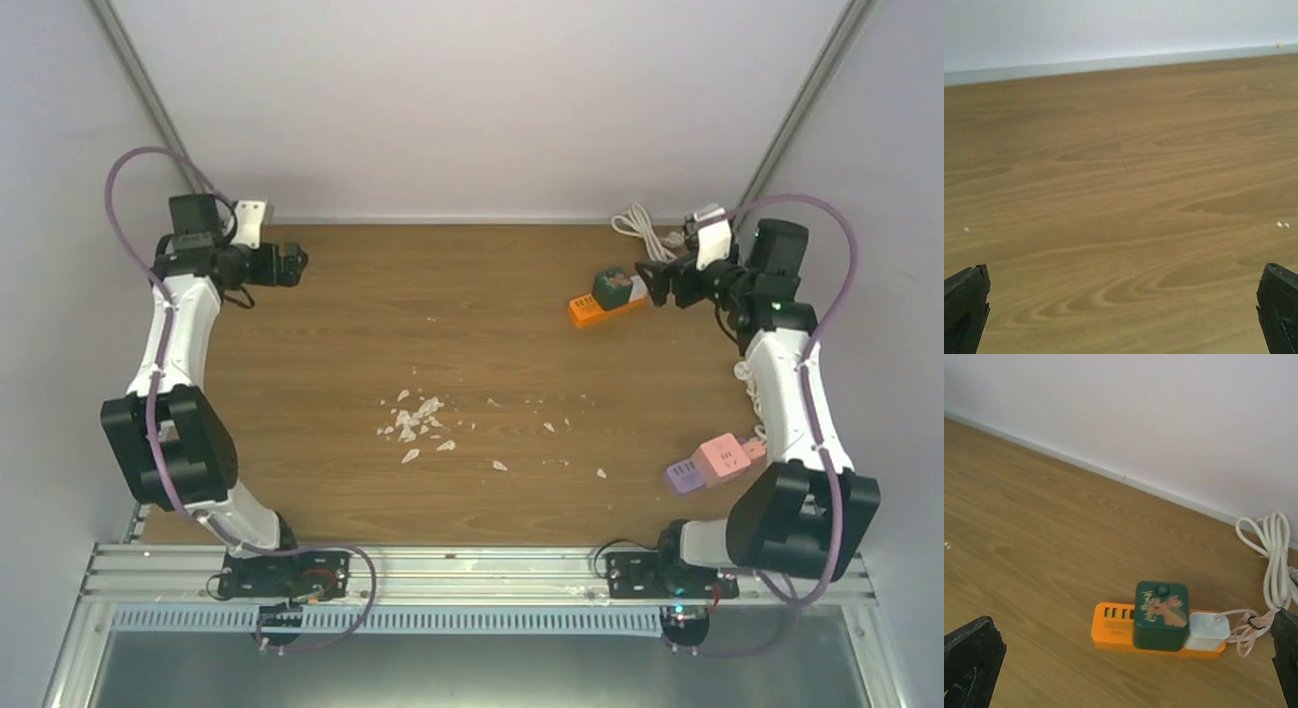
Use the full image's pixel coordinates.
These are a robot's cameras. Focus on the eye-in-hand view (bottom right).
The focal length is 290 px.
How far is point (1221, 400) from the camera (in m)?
0.376
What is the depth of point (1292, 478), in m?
0.405
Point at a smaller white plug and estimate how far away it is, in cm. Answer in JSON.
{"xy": [1207, 628], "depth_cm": 30.2}
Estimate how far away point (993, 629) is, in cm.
8.9
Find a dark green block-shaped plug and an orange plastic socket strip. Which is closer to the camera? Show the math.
Dark green block-shaped plug: at (1161, 616), depth ~ 28.8 cm
Orange plastic socket strip: at (1116, 628), depth ~ 34.2 cm
Depths: 28.8 < 34.2
Closer to the camera: dark green block-shaped plug
